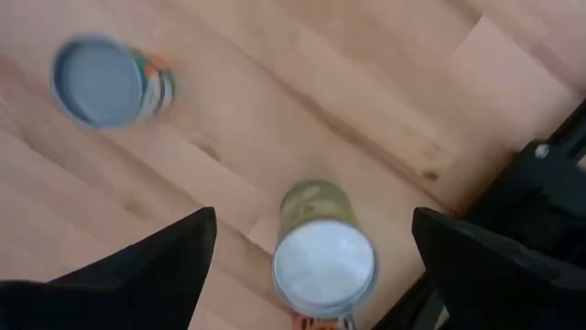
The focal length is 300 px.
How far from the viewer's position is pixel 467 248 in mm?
79

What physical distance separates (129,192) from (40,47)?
143mm

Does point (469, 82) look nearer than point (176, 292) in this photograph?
No

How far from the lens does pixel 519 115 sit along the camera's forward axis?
255 mm

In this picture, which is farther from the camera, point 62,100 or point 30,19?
point 30,19

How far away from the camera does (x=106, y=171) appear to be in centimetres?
27.3

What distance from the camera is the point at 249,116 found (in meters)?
0.259

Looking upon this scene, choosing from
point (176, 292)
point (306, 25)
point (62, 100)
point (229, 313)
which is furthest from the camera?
point (229, 313)

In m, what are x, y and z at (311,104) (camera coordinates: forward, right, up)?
(0.256, 0.018, 0.054)

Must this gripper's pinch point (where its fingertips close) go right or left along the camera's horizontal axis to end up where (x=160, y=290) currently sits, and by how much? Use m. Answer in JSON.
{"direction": "left", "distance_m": 0.041}

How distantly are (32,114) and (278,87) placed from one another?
0.730 feet

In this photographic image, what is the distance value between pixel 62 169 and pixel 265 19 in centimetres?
22.9

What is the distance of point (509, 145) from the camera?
0.260 metres

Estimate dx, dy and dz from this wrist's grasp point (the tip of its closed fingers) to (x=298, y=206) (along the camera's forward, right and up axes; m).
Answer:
(0.109, -0.005, -0.010)

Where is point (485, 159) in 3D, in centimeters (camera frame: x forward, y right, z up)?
(26.3, 17.4, 0.8)

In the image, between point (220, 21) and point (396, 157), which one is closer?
point (220, 21)

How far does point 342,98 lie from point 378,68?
0.038 metres

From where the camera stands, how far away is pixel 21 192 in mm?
281

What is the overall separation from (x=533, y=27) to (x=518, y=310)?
0.271 m

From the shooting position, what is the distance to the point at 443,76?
0.818 feet

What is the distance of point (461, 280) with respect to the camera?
8.2cm

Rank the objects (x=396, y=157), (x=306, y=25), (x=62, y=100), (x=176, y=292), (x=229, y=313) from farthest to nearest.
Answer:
(x=229, y=313) > (x=396, y=157) > (x=306, y=25) > (x=62, y=100) > (x=176, y=292)

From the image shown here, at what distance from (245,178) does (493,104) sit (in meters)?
0.225

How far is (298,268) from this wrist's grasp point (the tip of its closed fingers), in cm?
8.6

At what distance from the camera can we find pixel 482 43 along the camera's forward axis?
9.58 inches

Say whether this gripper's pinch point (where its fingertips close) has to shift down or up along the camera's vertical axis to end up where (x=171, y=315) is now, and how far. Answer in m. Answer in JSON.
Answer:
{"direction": "down", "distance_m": 0.019}

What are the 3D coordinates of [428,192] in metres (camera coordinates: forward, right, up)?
(0.271, 0.126, -0.022)
